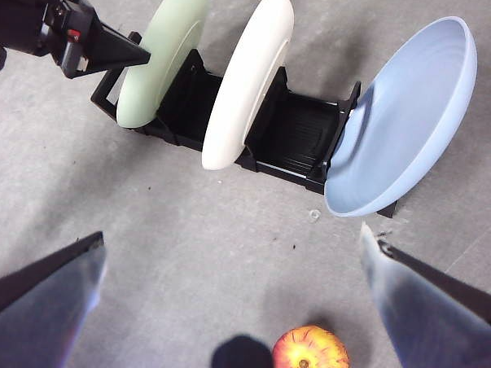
What lateral offset do the fingertips have to make up to be aligned with the apple @ x=311, y=351? Tell me briefly. -> 13 millimetres right.
